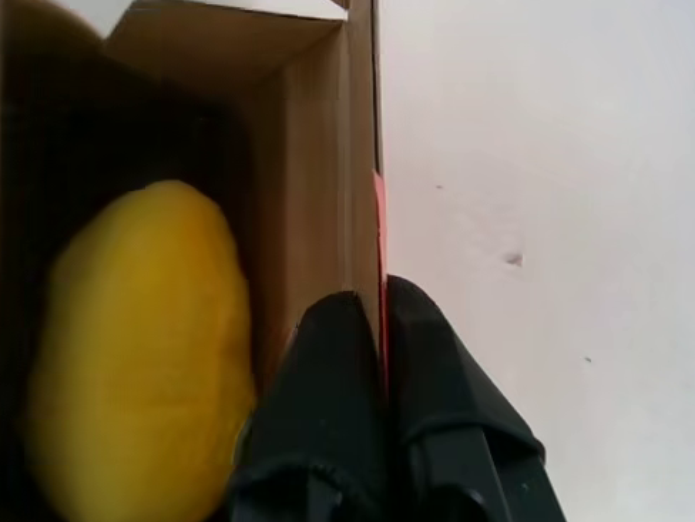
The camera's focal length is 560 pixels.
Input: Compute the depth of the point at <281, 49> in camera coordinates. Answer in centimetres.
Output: I'd estimate 12.5 cm.
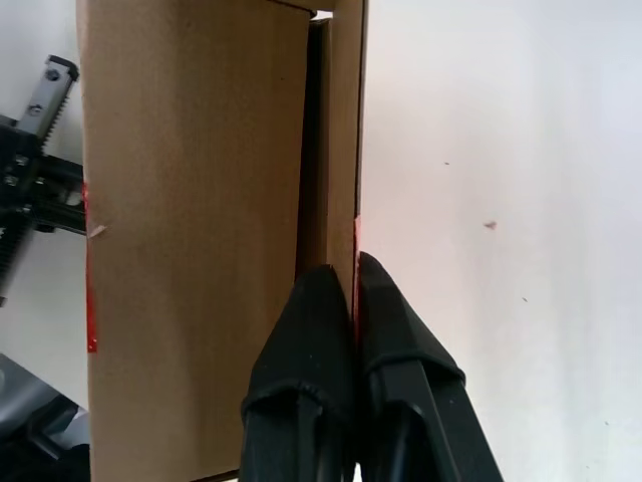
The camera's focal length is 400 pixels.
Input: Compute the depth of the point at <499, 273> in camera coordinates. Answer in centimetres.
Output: I'd estimate 20.1 cm.
